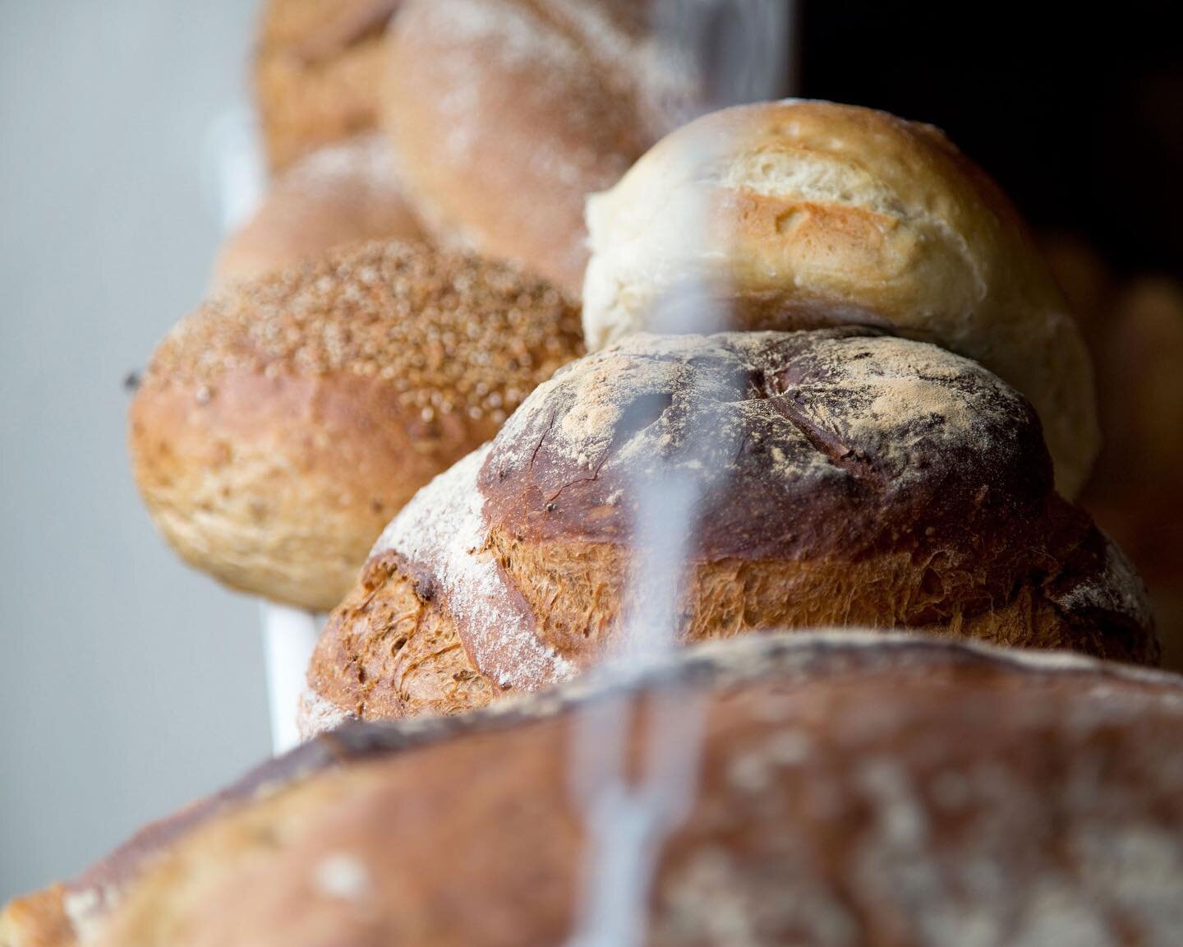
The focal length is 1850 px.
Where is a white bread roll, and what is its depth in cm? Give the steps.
Position in the image: (843, 250)
Edges: (619, 182), (1077, 328)
Span in the image = sqrt((1077 - 619)^2 + (328 - 182)^2) = 481 px
True span: about 14.1 cm
Distance from the camera = focal length * true span / span in the image = 1850 * 14.1 / 481 = 54.2 cm
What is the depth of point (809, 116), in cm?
54.9
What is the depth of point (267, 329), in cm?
68.4
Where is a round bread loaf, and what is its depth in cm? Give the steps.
Position in the image: (769, 524)
Edges: (361, 577), (1047, 476)
Span in the image = sqrt((1047 - 361)^2 + (577 - 476)^2) = 693 px
True span: about 18.4 cm
Distance from the camera = focal length * true span / span in the image = 1850 * 18.4 / 693 = 49.1 cm
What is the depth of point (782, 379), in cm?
51.5
